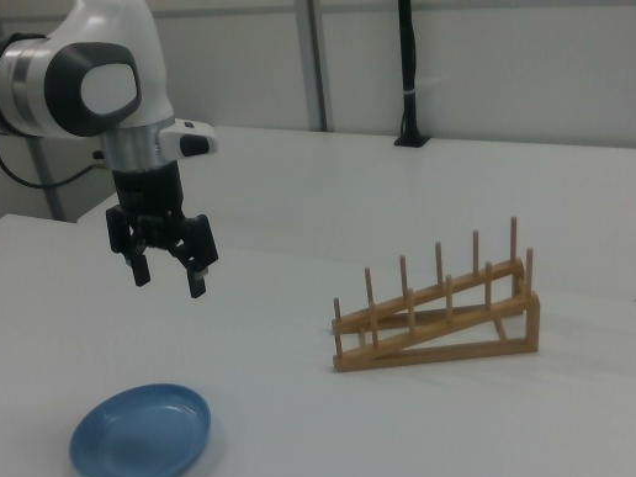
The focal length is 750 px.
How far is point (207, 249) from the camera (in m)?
0.885
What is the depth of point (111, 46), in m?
0.746
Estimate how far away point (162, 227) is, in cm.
88.1
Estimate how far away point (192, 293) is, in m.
0.906
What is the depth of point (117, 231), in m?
0.928
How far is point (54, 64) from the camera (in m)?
0.700
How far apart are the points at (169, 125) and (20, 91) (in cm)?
16.7
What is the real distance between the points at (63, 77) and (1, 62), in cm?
8.1
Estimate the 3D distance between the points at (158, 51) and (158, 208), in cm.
17.2
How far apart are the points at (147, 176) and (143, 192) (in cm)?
1.9
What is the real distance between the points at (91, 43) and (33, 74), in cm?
6.5
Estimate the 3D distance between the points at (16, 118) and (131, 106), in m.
0.112
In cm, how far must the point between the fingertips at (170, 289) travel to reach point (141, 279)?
4.5
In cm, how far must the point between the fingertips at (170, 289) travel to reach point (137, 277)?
4.7
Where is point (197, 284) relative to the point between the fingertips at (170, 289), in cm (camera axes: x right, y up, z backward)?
4.0, 0.6, 4.1
